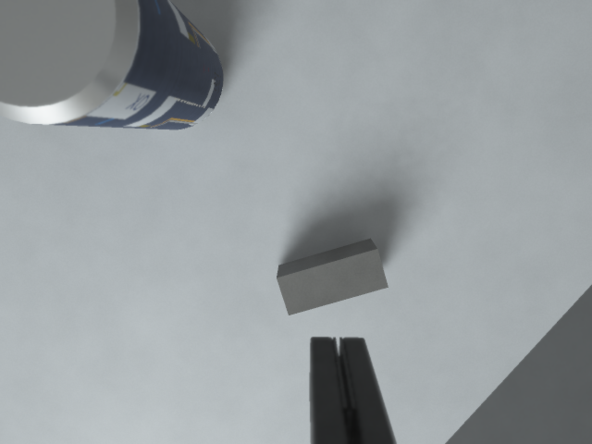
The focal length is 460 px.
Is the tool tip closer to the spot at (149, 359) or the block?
block
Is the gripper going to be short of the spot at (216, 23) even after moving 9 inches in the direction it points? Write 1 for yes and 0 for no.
0
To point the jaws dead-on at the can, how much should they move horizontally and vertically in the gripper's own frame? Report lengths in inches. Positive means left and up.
[2.3, 3.2]
